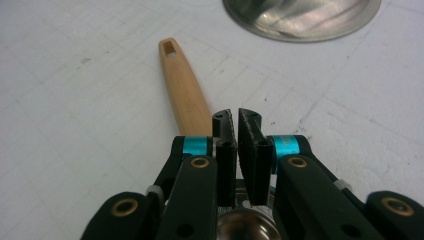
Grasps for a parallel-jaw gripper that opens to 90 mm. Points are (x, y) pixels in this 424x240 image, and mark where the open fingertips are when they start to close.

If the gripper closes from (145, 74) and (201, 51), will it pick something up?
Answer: Yes

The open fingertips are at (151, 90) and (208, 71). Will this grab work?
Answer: Yes

